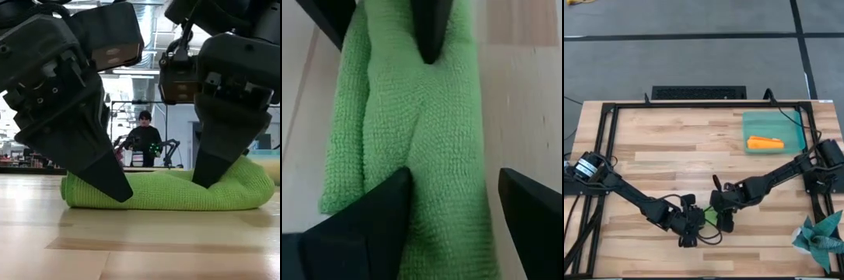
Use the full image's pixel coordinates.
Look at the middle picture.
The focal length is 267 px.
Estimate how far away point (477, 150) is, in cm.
10.2
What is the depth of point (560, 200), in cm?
7.5
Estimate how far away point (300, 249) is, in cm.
3.5
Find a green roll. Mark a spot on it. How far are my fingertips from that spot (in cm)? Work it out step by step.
Where the fingertips would meet: pixel (452, 181), depth ≈ 11.0 cm
Green roll: pixel (422, 140), depth ≈ 10.1 cm
Ahead = object depth − fingertip depth = 10.1 − 11.0 = -0.9 cm
Right of the fingertips ≈ -1.2 cm
Down from the fingertips ≈ -1.7 cm
Total distance = √(ahead² + right² + down²) = √((-0.9)² + (-1.2)² + (-1.7)²) = 2.3 cm
